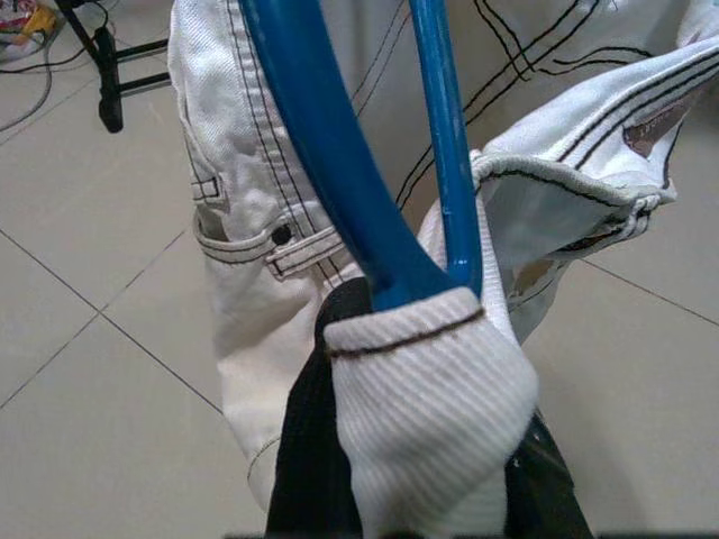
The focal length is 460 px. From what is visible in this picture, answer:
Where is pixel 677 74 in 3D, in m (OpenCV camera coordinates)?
(0.089, -0.056, 0.129)

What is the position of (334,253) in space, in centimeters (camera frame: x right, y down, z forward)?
(-1.0, -0.6, 15.6)

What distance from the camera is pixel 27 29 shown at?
1.162 m

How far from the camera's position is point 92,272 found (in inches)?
33.56

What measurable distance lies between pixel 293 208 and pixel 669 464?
731 mm

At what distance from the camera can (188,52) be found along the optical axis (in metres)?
0.145

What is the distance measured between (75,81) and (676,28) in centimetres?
133.9

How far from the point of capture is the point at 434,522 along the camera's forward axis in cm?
6.0

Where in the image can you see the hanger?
(336, 167)

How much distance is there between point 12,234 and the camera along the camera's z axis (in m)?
0.902

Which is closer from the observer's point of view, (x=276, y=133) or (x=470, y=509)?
(x=470, y=509)

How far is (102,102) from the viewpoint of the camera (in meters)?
1.040

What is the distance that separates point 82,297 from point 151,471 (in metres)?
0.348

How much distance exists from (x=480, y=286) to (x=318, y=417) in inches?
1.16

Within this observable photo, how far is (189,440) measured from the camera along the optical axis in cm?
70.5

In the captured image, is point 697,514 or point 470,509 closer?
point 470,509

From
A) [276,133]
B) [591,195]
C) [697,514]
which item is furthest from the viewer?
[697,514]

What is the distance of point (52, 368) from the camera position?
0.768 metres
